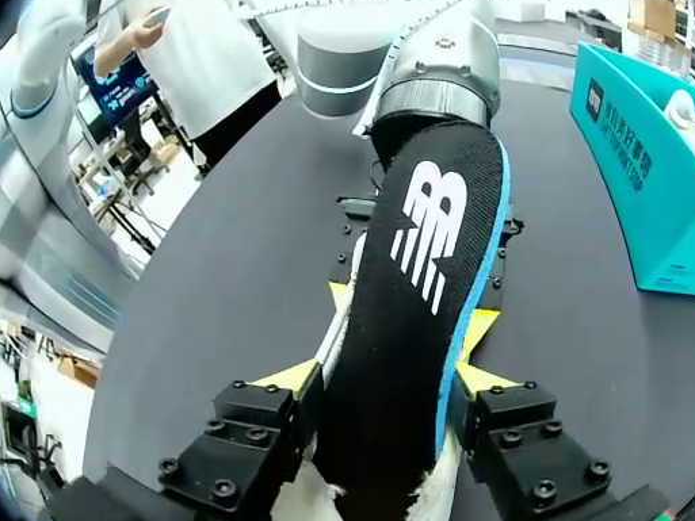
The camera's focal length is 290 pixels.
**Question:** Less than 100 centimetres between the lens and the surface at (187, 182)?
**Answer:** No

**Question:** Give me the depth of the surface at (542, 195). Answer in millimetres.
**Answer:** The surface at (542, 195) sits about 253 millimetres away.

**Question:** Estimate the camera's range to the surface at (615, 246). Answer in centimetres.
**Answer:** Depth: 19.0 centimetres.

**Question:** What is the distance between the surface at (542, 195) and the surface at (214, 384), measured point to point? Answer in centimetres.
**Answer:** About 39.8 centimetres apart.

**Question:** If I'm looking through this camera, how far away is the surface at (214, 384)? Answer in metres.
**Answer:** About 0.243 metres from the camera.

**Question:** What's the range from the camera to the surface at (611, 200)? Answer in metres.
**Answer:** Maybe 0.218 metres.

